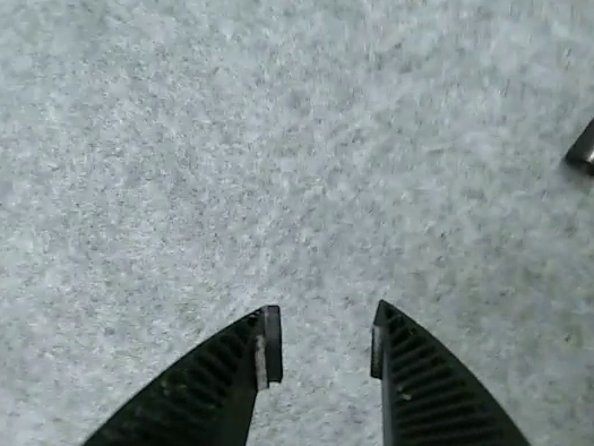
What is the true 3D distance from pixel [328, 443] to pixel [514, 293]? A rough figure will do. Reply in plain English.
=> The 3D distance between pixel [328, 443] and pixel [514, 293] comes to 107 millimetres.
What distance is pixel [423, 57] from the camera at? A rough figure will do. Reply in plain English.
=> The depth of pixel [423, 57] is 221 millimetres.
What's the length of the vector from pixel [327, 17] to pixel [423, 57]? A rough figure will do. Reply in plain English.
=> The segment joining pixel [327, 17] and pixel [423, 57] has a length of 44 millimetres.
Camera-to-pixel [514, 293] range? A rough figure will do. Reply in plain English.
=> The estimated depth of pixel [514, 293] from the camera is 228 millimetres.
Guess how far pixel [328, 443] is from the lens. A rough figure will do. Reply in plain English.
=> Relative to the camera, pixel [328, 443] sits at a depth of 230 millimetres.
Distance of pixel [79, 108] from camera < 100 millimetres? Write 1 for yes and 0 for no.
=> 0
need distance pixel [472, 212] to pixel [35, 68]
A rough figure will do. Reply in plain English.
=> Pixel [472, 212] and pixel [35, 68] sit about 193 millimetres from each other.
